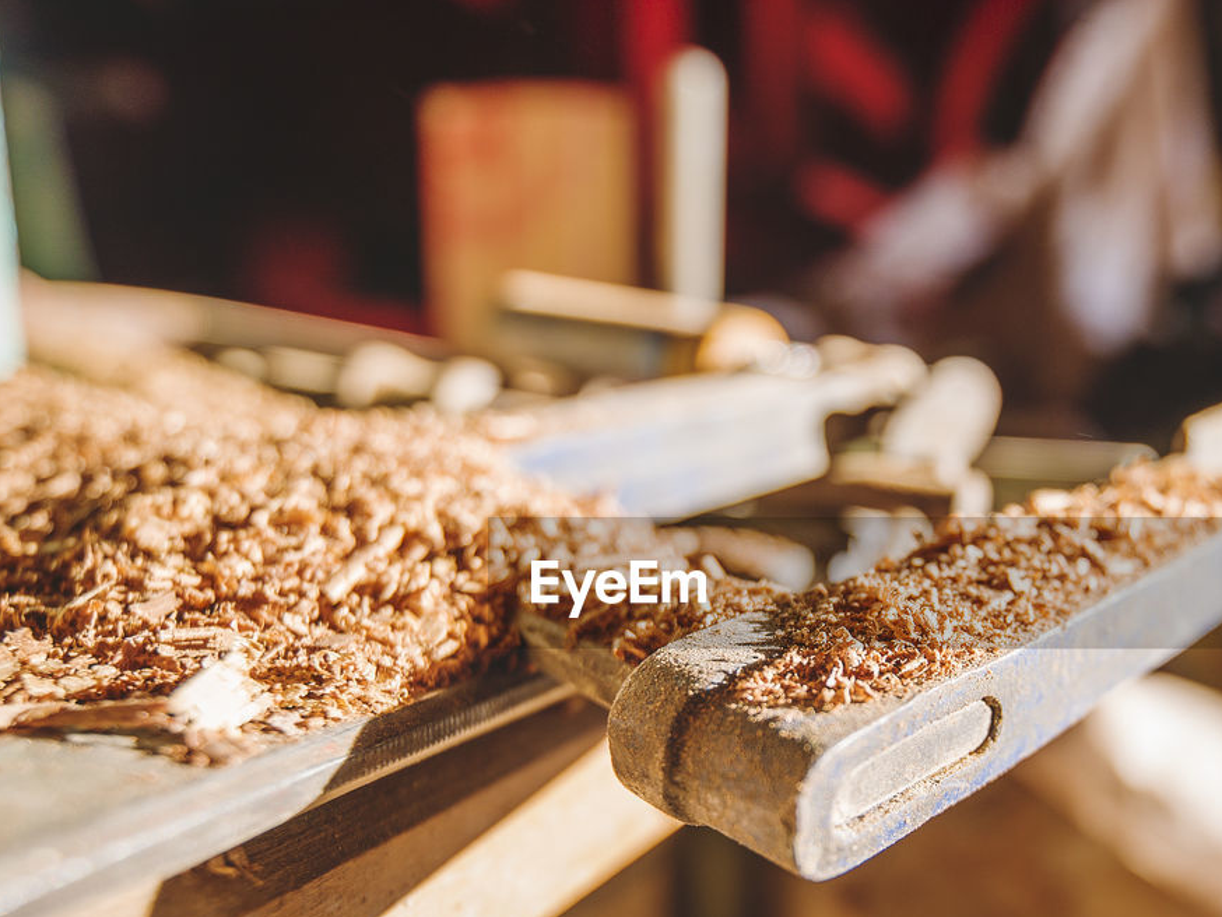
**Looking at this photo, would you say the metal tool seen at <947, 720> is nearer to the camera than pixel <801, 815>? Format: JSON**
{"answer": false}

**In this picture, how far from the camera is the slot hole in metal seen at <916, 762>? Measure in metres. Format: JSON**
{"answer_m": 0.229}

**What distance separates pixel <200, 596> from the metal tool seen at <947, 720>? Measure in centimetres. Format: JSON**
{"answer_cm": 17.8}

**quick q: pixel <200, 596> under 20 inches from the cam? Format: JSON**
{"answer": true}

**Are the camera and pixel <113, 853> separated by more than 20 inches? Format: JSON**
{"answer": false}

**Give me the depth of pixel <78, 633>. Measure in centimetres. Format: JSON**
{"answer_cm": 26.5}

